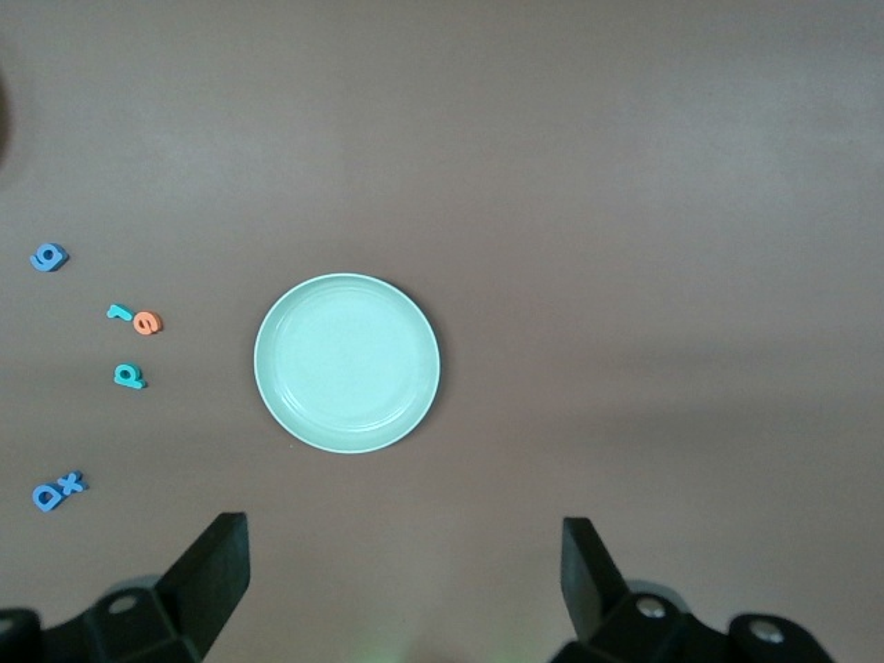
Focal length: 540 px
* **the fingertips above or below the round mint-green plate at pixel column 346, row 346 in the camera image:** below
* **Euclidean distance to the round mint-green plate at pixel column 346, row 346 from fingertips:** 43.7 cm
